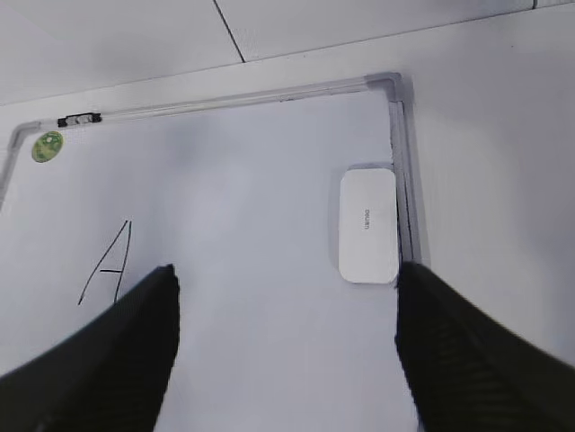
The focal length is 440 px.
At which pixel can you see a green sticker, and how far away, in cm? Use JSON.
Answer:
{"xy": [48, 145], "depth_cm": 68.9}

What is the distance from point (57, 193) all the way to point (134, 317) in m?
0.63

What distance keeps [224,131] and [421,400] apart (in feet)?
1.78

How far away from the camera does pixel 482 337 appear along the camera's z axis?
8.2cm

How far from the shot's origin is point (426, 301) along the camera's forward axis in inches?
3.86

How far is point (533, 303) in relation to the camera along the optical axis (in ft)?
1.43

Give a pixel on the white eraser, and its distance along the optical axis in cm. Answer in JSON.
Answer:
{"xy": [368, 225], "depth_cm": 47.3}

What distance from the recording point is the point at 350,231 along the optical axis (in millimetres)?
475

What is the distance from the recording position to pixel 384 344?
0.45m

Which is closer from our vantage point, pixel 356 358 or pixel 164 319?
pixel 164 319

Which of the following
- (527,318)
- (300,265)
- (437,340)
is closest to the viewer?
(437,340)

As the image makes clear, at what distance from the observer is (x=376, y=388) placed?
43.5cm

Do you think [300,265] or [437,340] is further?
[300,265]

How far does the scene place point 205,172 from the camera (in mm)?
594

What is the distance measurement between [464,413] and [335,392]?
392mm

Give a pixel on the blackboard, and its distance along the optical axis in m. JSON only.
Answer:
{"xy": [269, 360], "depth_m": 0.470}

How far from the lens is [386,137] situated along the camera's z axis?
0.55 metres

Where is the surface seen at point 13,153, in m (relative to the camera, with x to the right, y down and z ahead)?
(-0.436, -0.073, 0.701)

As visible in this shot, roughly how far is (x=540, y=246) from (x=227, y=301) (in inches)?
13.38

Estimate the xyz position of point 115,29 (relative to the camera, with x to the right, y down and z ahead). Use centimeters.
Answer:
(-23.9, -23.4, 61.0)
